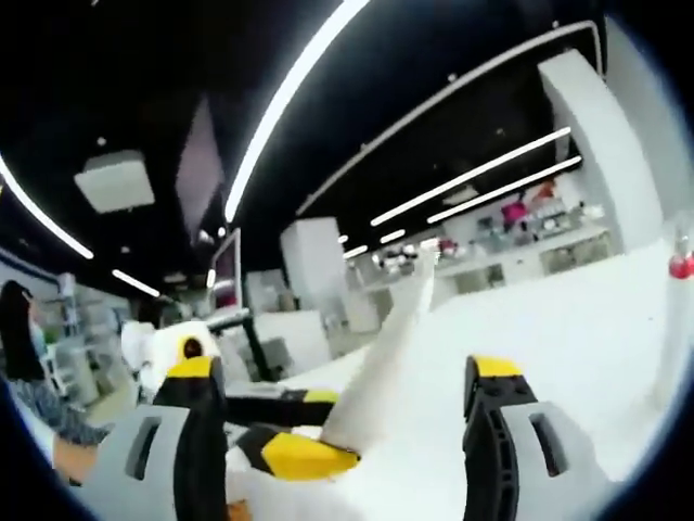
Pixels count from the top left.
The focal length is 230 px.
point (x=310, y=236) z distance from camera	5.02 meters
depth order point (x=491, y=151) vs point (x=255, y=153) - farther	point (x=491, y=151)
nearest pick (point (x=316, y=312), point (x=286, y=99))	point (x=286, y=99)
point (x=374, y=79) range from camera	1.93 meters
